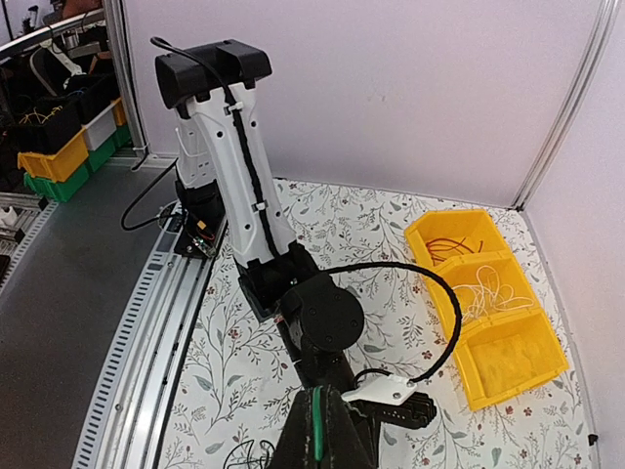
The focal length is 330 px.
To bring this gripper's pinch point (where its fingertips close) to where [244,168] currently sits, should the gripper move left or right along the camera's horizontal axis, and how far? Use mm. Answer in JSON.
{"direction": "left", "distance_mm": 66}

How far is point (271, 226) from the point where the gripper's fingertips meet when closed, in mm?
245

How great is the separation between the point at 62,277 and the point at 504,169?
1.042m

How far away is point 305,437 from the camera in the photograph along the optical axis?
0.221 feet

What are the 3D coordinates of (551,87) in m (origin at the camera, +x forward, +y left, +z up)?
(0.565, -0.531, 0.324)

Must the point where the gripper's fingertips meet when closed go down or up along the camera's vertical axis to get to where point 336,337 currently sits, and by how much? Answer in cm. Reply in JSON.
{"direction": "down", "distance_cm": 3.6}

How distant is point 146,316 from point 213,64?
0.416 m

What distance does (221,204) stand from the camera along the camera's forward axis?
62.5cm

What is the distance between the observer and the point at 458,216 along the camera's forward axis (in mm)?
619

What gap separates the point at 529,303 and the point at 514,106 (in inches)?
17.06

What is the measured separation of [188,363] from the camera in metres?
0.459

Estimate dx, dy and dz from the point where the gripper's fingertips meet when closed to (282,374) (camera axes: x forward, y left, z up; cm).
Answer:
(37.0, 4.7, -15.9)

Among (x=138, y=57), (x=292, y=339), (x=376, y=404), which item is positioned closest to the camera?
(x=376, y=404)

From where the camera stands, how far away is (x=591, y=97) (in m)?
0.506

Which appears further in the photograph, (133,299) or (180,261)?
(180,261)

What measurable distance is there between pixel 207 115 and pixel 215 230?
14.90 inches

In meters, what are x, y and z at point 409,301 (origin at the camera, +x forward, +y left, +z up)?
(0.563, -0.169, -0.122)

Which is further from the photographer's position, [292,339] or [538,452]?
[538,452]

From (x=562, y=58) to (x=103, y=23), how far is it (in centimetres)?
110.1

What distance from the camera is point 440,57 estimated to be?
572mm

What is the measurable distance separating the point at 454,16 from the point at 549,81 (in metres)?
0.269

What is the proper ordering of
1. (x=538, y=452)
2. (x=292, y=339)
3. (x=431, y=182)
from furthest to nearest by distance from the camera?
(x=431, y=182) > (x=538, y=452) > (x=292, y=339)

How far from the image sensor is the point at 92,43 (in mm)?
641

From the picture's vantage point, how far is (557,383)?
0.447 m

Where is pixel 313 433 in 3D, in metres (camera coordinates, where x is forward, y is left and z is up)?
(0.070, 0.000, -0.048)

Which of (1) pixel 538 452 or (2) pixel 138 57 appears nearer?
(1) pixel 538 452

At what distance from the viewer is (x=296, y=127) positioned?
0.735 metres
